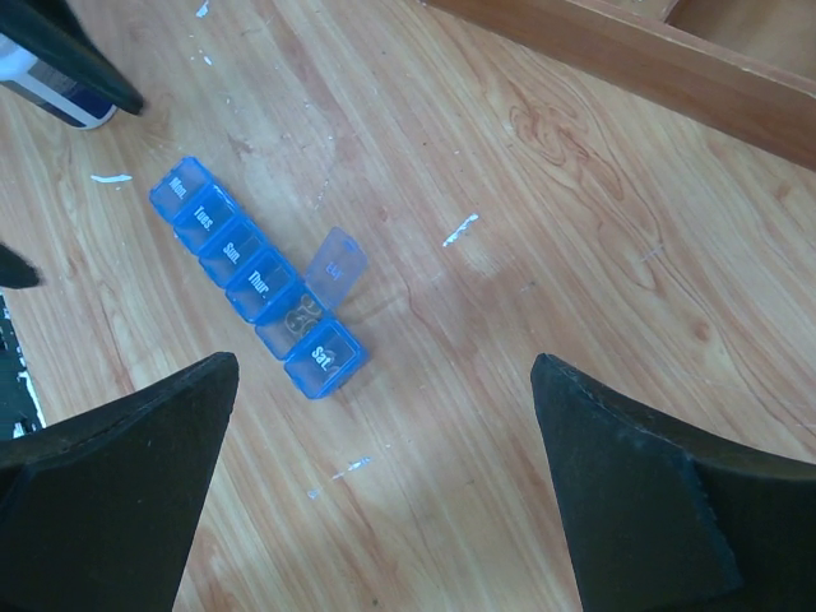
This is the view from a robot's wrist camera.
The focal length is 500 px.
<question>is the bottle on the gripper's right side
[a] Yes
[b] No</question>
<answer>b</answer>
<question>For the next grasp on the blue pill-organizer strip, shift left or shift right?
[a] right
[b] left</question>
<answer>b</answer>
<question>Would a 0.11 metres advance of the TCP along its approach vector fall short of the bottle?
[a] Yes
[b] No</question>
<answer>a</answer>
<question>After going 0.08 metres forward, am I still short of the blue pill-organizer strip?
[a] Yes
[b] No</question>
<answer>a</answer>
